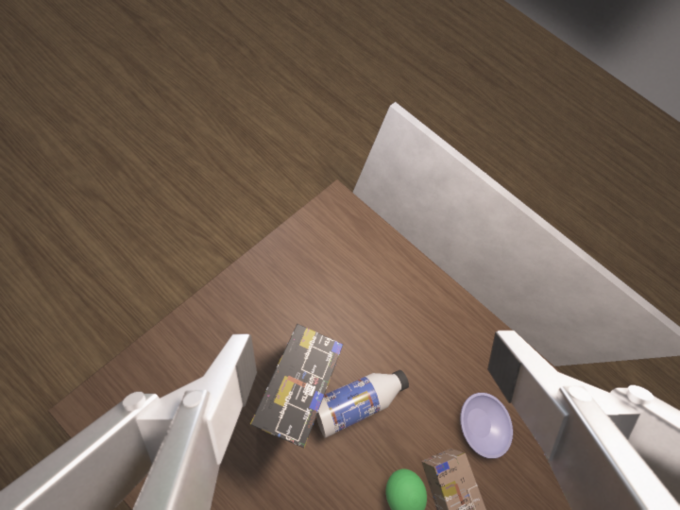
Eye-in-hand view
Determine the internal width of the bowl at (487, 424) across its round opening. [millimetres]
86 mm
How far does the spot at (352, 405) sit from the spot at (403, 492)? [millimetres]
126 mm
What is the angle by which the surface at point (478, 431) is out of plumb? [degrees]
89 degrees
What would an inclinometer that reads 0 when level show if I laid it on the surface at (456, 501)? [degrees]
0 degrees
